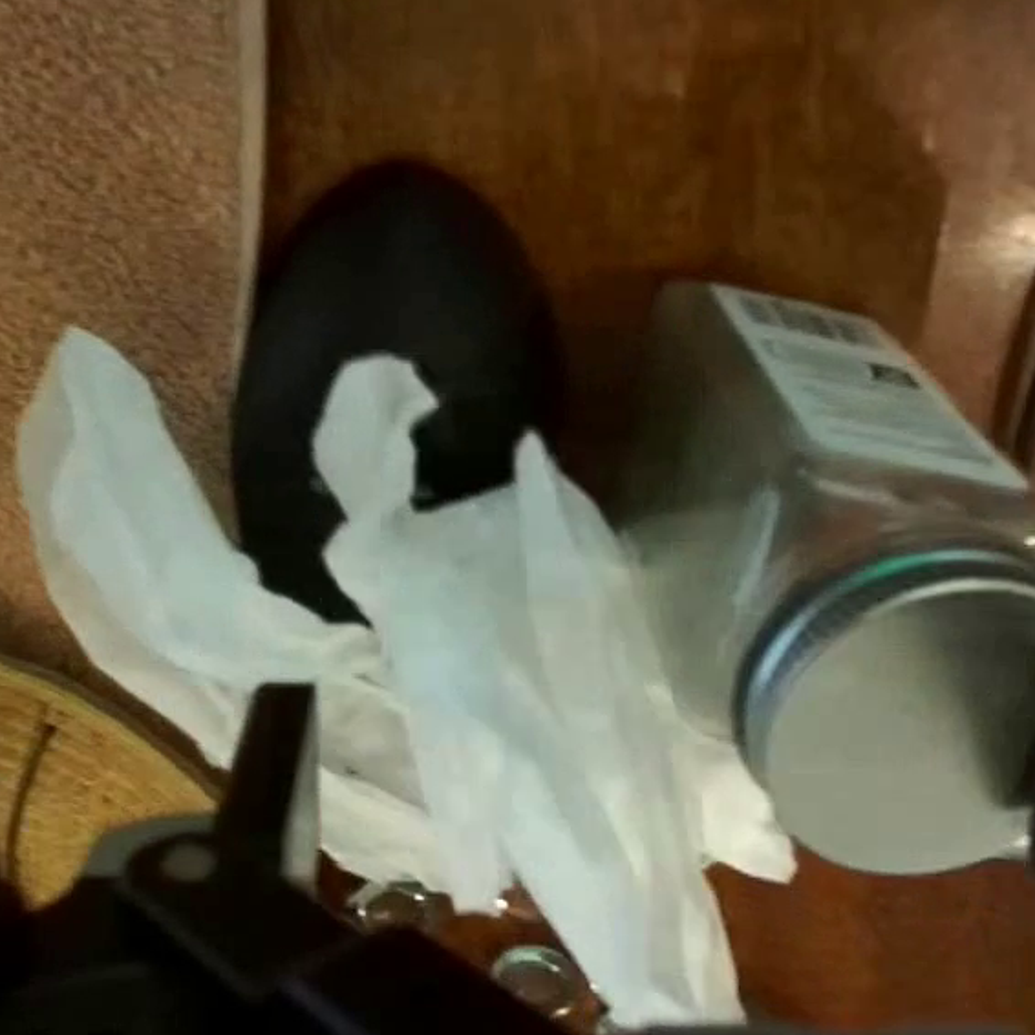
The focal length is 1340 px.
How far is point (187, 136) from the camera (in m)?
0.239
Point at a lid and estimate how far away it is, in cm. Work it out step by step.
Pixel: (917, 659)
Edge pixels: (825, 856), (1003, 551)
Size in the image = sqrt((1003 - 825)**2 + (856 - 551)**2) = 353 px
Real size ~ 4.3 cm
Distance from the camera = focal length * real size / size in the image = 1340 * 4.3 / 353 = 16.3 cm
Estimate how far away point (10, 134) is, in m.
0.245
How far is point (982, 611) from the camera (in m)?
0.150
